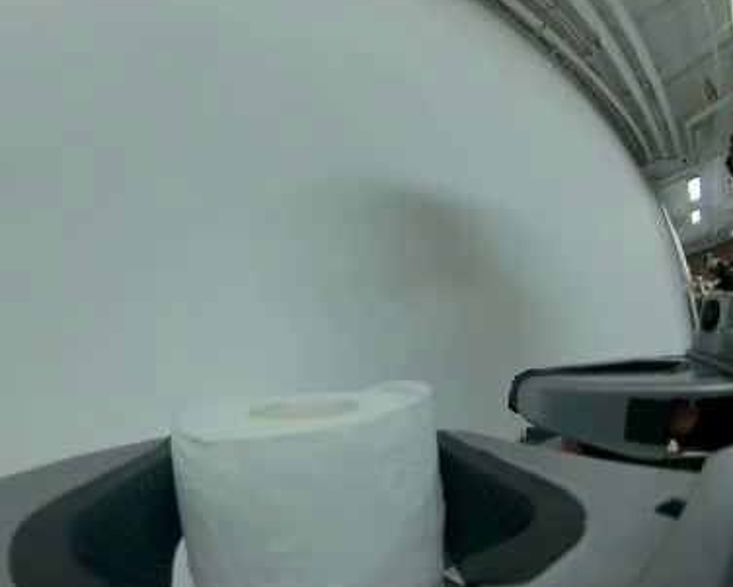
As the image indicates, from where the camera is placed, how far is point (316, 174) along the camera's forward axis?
0.23m

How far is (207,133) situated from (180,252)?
10.0 centimetres

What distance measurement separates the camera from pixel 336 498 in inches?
1.92

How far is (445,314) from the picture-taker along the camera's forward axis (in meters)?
0.27

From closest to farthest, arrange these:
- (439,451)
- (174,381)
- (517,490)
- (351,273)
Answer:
(517,490)
(439,451)
(174,381)
(351,273)

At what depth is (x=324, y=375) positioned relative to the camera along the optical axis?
0.20 metres

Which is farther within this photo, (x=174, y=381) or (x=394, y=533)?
(x=174, y=381)

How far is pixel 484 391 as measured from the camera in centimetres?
28.0

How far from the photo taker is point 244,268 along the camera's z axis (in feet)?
0.61

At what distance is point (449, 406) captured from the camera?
10.06 inches

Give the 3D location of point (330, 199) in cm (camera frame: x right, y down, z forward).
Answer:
(-2.7, -7.5, 22.9)

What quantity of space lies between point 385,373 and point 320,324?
0.07 m

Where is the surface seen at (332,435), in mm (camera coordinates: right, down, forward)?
(-6, 27, 53)

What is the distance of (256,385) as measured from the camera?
0.17 meters

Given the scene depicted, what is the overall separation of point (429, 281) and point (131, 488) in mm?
251

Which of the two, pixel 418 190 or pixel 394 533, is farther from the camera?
pixel 418 190

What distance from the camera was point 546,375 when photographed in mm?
152

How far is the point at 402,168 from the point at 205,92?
18.9 centimetres

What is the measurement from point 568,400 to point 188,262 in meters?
0.24

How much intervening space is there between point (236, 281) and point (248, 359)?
53 mm

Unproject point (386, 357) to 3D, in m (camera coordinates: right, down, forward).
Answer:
(0.017, 0.050, 0.229)

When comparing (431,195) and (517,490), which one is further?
(431,195)

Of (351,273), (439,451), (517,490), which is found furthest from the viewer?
(351,273)
